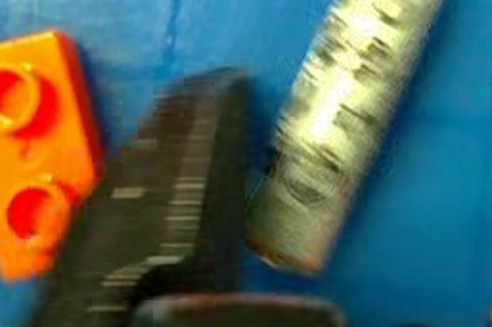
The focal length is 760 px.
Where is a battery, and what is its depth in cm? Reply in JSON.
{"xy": [351, 81], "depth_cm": 10.2}
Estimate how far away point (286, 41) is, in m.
0.116
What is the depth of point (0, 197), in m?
0.098
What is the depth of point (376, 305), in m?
0.113
